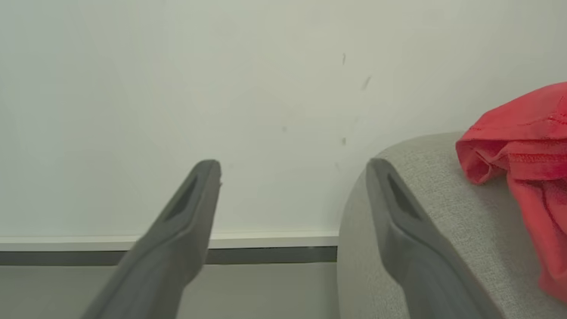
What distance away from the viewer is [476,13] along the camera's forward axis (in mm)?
448

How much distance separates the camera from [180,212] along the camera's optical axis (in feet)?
0.295

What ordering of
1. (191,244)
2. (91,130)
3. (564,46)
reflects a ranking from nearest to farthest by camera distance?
(191,244) < (564,46) < (91,130)

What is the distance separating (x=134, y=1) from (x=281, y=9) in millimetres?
186

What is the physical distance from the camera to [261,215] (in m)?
0.629

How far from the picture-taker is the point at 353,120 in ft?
1.742

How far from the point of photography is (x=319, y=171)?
1.891 ft

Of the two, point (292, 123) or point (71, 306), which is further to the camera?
point (71, 306)

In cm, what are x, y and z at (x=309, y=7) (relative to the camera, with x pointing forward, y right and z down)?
(46.2, 3.4, -19.2)

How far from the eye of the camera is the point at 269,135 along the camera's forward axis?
1.816ft

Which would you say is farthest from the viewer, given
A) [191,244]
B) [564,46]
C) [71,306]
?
[71,306]

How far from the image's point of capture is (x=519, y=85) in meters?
0.486

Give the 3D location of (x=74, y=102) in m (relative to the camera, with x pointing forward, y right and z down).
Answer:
(0.551, -0.304, -0.084)

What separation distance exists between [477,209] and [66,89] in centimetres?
55.1

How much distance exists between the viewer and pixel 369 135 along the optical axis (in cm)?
54.1

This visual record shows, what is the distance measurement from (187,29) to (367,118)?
0.897 feet

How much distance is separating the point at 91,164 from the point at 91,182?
0.036 m

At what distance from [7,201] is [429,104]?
2.348 feet

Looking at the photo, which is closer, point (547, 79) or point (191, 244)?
point (191, 244)

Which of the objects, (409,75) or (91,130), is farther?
(91,130)

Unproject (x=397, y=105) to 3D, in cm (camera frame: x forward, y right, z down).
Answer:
(51.4, 16.3, -7.8)

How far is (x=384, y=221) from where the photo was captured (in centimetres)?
8.8

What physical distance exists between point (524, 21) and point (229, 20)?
379mm
